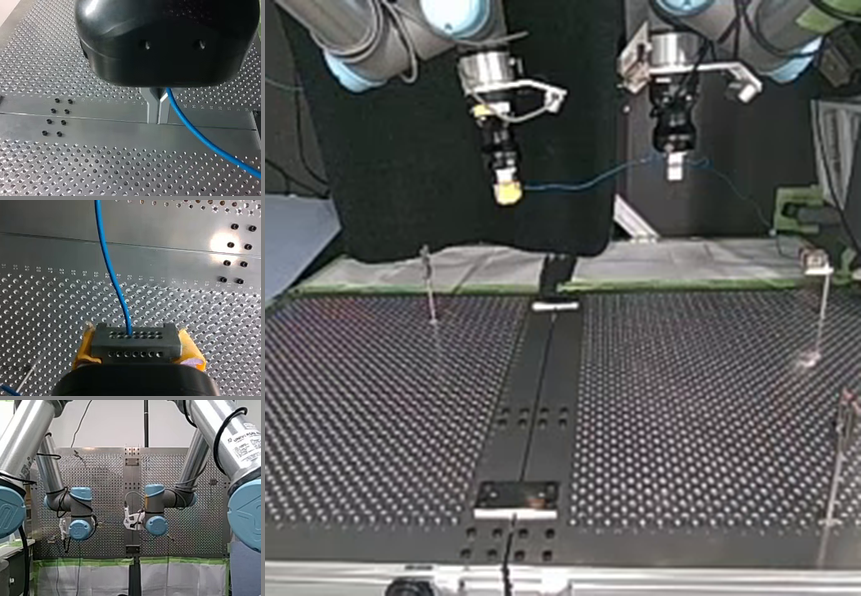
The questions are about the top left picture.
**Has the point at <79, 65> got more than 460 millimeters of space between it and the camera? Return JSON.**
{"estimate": true}

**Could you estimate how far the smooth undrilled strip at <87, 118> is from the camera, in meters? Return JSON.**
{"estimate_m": 0.548}

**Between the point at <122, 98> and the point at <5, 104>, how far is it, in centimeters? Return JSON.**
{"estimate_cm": 26.4}

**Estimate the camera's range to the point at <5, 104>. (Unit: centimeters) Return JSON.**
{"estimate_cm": 57.5}

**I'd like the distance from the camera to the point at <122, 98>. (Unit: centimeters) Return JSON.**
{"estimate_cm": 58.6}

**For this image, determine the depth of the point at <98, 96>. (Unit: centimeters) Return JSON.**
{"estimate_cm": 59.2}

